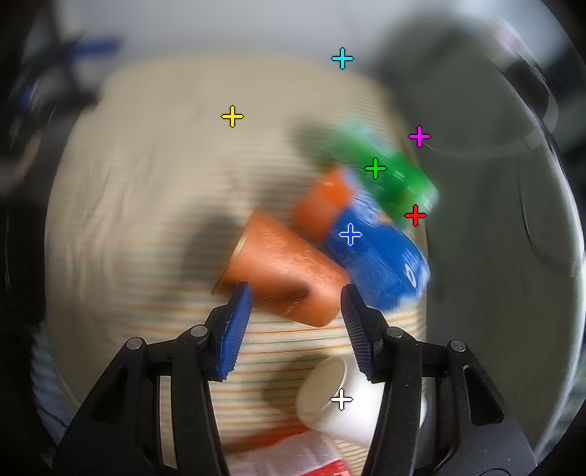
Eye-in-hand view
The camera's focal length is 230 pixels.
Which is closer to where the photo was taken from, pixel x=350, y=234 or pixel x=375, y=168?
pixel x=350, y=234

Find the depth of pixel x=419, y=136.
around 28.9cm

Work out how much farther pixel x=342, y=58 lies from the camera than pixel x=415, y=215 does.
around 14.4cm

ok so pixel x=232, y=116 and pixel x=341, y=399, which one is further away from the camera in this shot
pixel x=232, y=116

